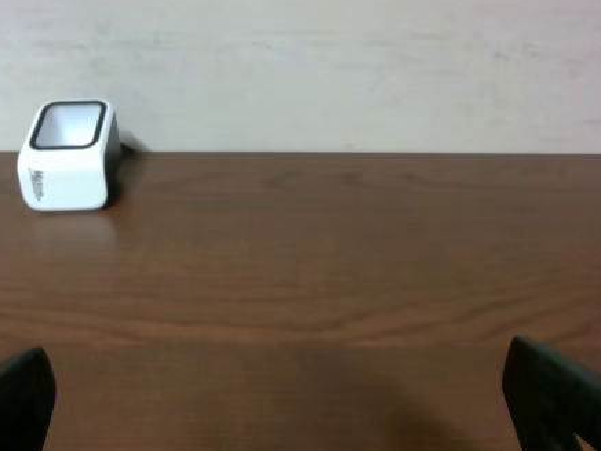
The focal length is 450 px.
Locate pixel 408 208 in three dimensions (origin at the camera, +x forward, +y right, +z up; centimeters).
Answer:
(48.7, 11.5, 1.8)

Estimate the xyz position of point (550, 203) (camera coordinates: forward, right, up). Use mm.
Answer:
(507, 273, 24)

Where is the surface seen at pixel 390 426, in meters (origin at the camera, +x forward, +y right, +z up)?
(0.264, 0.052, -0.117)

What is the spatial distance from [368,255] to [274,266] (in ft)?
0.282

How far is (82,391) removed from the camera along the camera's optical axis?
273 millimetres

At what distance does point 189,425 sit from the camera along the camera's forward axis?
0.846 ft

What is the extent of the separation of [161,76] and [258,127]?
0.138 meters

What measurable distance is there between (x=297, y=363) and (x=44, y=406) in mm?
227

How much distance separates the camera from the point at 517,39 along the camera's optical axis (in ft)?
1.815

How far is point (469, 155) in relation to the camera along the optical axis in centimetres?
61.9

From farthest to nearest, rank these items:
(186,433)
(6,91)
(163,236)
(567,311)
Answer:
1. (6,91)
2. (163,236)
3. (567,311)
4. (186,433)

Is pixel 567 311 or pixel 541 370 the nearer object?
pixel 541 370

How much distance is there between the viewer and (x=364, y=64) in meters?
0.558

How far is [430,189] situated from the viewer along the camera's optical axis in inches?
20.79

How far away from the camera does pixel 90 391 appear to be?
0.273m

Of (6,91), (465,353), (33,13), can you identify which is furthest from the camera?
(6,91)

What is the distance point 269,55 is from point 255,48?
1.9 centimetres

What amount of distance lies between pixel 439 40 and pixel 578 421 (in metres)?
0.551

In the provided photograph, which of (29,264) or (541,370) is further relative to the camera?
(29,264)

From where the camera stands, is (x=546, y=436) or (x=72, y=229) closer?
(x=546, y=436)

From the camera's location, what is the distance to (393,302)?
356 millimetres

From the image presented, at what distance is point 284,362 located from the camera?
30.1cm

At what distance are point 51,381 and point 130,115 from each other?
542mm
